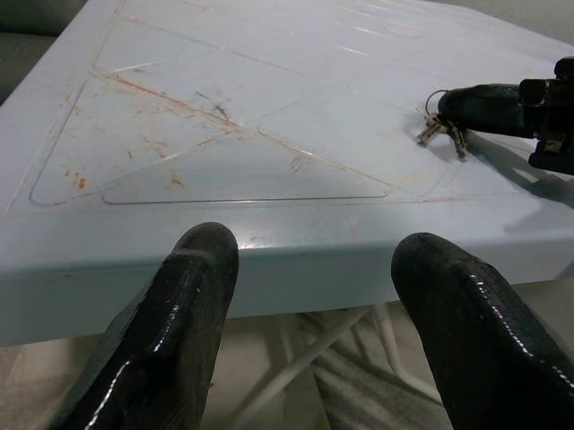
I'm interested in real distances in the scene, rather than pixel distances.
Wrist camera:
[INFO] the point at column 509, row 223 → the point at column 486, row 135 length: 10.0 cm
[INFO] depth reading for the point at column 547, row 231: 18.8 cm
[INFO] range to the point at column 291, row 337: 75.0 cm
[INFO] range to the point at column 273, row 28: 41.1 cm
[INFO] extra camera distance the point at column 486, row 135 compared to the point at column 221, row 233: 15.7 cm
